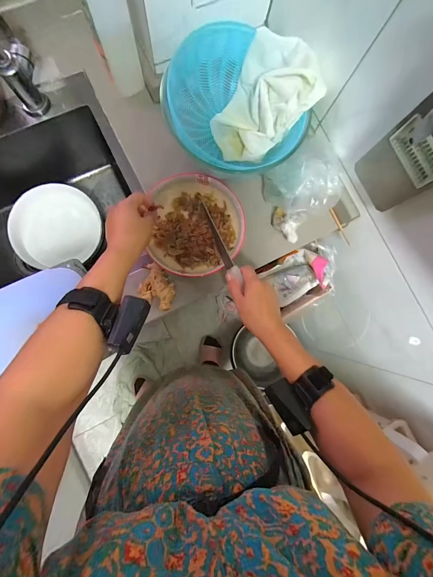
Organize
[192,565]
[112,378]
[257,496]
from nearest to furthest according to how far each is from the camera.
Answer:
1. [192,565]
2. [257,496]
3. [112,378]

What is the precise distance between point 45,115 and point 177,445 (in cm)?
70.1

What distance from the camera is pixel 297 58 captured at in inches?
18.04

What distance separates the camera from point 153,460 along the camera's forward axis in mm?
323

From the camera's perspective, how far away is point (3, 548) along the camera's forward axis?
0.164m

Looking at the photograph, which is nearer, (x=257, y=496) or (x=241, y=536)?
(x=241, y=536)

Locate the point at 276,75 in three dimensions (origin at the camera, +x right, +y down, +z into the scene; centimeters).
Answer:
(10.7, -38.0, 47.5)

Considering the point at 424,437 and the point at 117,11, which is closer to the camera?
the point at 117,11

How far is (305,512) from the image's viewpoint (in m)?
0.225

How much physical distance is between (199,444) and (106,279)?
24.0 centimetres

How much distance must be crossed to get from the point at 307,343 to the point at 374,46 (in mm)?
1040

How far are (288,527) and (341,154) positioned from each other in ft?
1.908

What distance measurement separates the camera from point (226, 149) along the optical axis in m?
0.550

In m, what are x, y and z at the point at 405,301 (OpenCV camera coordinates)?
(0.390, 0.026, 0.551)

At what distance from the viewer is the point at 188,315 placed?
1.300 meters

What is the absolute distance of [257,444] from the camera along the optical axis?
1.226ft

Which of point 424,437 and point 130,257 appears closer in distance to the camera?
point 130,257

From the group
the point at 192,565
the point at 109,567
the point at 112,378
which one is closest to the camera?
the point at 109,567

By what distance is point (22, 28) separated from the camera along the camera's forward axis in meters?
0.556

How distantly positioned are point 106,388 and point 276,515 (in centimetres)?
117.1

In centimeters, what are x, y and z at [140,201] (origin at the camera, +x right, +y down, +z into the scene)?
(-12.6, -14.3, 44.0)

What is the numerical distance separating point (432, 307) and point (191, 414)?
1.563 feet

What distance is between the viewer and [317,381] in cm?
37.3
